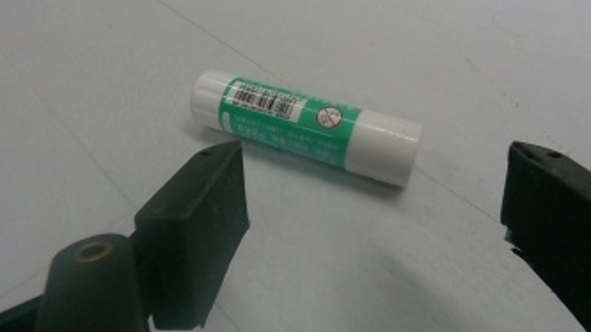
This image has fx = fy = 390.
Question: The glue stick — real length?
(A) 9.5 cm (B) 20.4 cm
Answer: A

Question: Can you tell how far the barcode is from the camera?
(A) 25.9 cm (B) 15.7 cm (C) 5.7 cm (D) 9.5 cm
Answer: B

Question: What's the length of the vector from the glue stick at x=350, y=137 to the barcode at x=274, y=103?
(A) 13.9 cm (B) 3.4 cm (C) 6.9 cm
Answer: B

